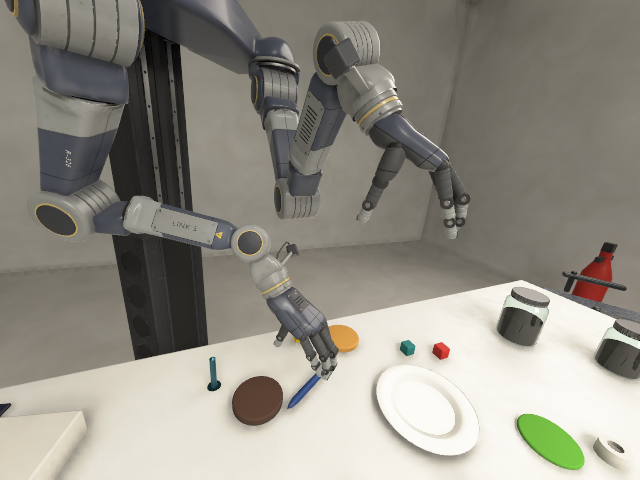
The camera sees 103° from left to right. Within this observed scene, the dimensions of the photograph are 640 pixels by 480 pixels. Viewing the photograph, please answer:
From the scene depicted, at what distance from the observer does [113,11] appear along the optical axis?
0.894 feet

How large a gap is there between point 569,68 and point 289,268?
343.8 centimetres

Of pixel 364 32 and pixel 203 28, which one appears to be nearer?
pixel 364 32

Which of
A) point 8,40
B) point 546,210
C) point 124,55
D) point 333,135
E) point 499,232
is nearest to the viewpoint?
point 124,55

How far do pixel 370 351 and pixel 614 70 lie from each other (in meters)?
3.378

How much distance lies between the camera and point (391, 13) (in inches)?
116.67

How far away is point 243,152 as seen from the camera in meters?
2.796

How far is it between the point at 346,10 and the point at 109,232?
3.461 metres

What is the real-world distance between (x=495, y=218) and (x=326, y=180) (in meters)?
2.181

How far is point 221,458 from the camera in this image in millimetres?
421

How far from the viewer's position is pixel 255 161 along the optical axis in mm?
2876

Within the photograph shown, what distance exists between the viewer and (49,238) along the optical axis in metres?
2.363

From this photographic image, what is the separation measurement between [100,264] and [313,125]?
3145mm

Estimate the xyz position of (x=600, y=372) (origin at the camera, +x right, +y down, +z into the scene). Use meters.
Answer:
(0.742, 0.350, 0.674)

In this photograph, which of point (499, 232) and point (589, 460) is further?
point (499, 232)

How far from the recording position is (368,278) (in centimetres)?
278.3

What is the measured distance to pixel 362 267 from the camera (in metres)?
3.053

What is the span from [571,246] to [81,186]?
11.836 ft

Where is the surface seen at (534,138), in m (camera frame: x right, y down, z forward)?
(2.339, -1.107, 2.780)

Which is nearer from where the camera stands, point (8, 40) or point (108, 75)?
point (108, 75)

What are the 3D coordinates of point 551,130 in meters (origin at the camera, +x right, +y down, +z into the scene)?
(2.398, -1.134, 2.642)

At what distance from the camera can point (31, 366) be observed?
4.627ft

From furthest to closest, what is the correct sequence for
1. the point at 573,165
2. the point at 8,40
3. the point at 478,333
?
the point at 573,165, the point at 8,40, the point at 478,333
